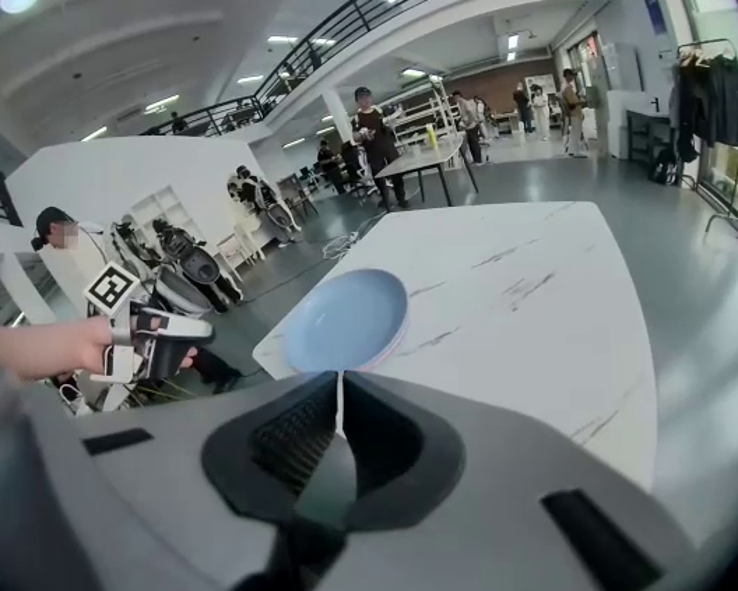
> Which is farther from the spot the photo was taken from, the point at (x=153, y=337) or the point at (x=155, y=194)?
A: the point at (x=155, y=194)
B: the point at (x=153, y=337)
A
> Which is farther from the spot the photo was taken from, the point at (x=217, y=157) or the point at (x=310, y=97)?
A: the point at (x=217, y=157)
B: the point at (x=310, y=97)
B
> What's the range from the camera to the point at (x=220, y=162)?
A: 1.8 meters
B: 2.9 meters
C: 4.7 meters
B
> Give me the range from the camera to the point at (x=290, y=236).
A: 3.8 meters
B: 6.1 meters
A
> How far is the point at (x=204, y=148) from the point at (x=217, y=157)?
A: 0.4 meters
B: 0.3 meters
B
